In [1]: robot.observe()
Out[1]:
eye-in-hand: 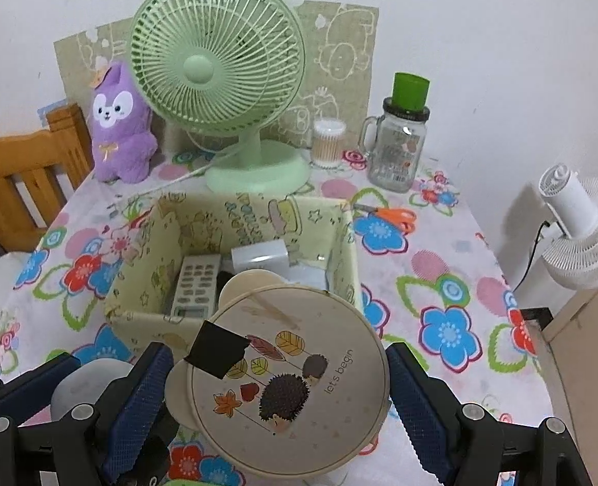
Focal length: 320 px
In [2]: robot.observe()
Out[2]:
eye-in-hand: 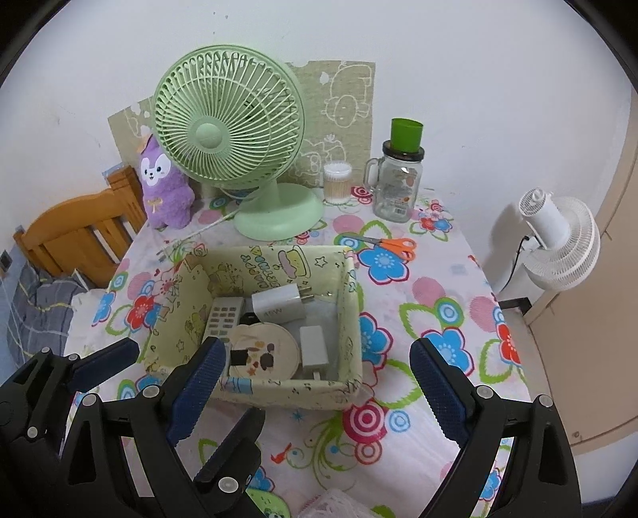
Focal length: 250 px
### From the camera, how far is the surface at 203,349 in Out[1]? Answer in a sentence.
The z-distance from the camera to the surface at 203,349 in Out[1] is 11 centimetres.

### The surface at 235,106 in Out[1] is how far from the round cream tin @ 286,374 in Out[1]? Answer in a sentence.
The distance of the round cream tin @ 286,374 in Out[1] from the surface at 235,106 in Out[1] is about 31 centimetres.

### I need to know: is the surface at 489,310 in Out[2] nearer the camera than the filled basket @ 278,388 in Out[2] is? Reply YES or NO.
NO.

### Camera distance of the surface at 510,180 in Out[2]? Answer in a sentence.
The camera sees the surface at 510,180 in Out[2] at a depth of 49 centimetres.

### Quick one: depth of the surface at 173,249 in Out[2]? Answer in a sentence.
Measured from the camera, the surface at 173,249 in Out[2] is 42 centimetres away.

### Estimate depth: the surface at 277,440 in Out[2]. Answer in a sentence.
Relative to the camera, the surface at 277,440 in Out[2] sits at a depth of 22 centimetres.

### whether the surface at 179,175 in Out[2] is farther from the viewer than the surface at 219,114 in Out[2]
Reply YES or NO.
YES.

